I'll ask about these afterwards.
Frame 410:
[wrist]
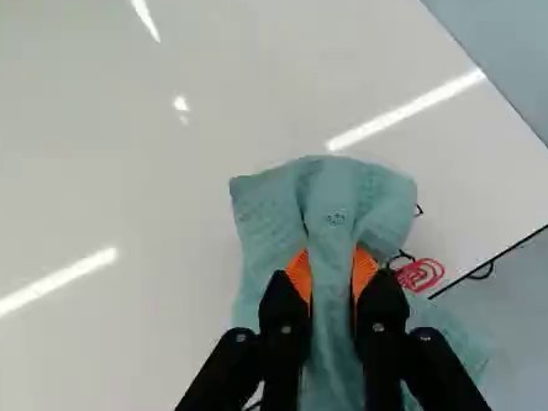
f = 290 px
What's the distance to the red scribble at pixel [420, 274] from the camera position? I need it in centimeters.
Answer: 23.8 cm
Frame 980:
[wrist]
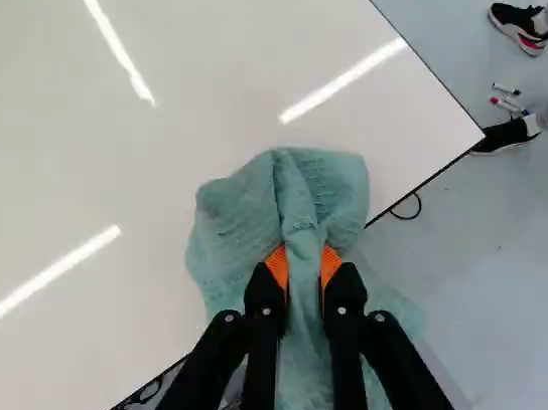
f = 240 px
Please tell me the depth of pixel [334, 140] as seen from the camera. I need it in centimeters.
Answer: 21.9 cm
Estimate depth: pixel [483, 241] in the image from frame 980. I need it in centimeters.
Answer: 88.2 cm
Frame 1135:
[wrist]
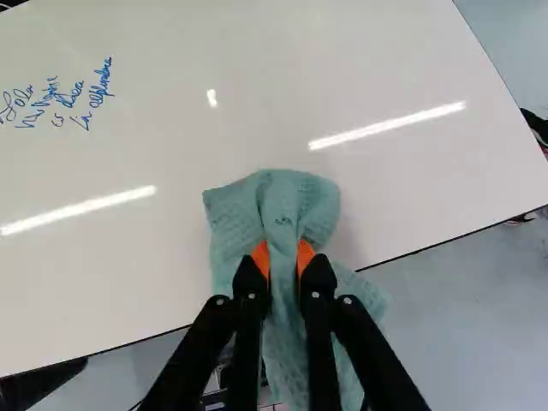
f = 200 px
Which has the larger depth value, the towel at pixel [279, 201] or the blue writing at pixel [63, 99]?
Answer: The blue writing
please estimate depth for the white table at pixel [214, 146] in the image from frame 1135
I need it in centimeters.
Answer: 26.7 cm
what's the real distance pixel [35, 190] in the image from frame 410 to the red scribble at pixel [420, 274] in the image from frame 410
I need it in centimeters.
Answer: 37.3 cm
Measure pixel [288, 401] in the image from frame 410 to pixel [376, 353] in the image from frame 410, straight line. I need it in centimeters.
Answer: 3.7 cm
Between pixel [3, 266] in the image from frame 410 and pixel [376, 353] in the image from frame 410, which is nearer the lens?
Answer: Pixel [376, 353] in the image from frame 410
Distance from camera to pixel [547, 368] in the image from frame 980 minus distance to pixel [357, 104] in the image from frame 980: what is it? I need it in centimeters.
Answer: 56.2 cm
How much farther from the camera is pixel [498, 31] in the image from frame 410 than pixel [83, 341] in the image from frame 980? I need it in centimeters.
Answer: 95.5 cm
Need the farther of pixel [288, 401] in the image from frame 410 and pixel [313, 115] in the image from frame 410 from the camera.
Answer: Pixel [313, 115] in the image from frame 410
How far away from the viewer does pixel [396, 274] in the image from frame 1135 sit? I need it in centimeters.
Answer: 99.0 cm
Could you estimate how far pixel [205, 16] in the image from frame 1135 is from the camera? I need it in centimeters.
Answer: 30.5 cm
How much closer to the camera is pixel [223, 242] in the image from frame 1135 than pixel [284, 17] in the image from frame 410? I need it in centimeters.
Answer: 15.7 cm
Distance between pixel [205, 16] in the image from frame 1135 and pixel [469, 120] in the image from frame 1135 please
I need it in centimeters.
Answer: 41.0 cm
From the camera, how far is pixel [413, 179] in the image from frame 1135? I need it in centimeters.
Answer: 26.0 cm
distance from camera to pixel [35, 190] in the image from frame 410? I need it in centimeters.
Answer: 33.0 cm
